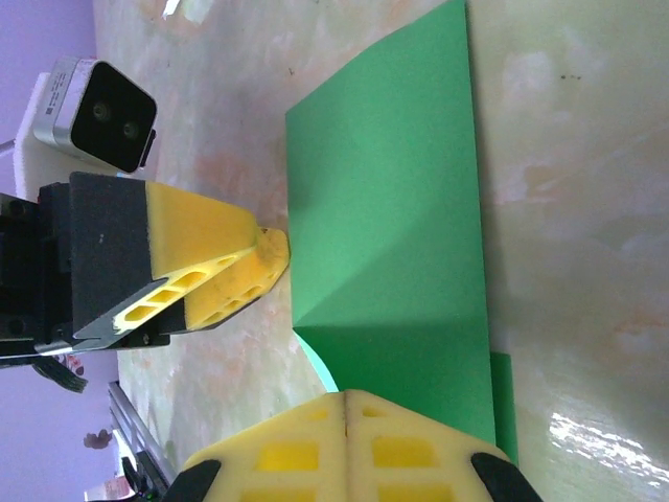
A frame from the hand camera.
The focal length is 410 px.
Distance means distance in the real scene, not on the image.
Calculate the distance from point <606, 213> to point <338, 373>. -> About 4.3 inches
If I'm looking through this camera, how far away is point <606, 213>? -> About 3.5 inches
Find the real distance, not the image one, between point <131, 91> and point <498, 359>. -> About 8.0 inches
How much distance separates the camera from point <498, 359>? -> About 4.5 inches
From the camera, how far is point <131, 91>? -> About 7.9 inches
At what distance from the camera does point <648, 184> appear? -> About 3.3 inches
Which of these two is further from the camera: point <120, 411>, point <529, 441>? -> Point <120, 411>
